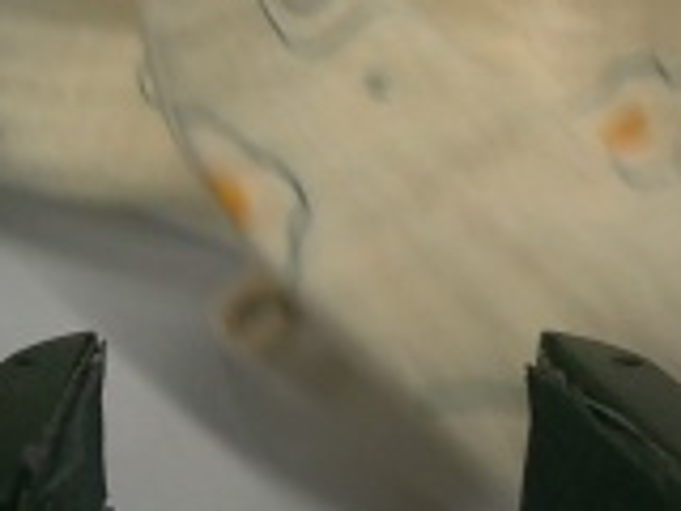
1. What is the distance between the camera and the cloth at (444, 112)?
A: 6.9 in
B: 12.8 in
A: 6.9 in
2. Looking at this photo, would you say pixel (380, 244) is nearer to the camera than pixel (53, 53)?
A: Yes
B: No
A: Yes
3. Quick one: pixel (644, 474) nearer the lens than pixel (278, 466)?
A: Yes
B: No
A: Yes
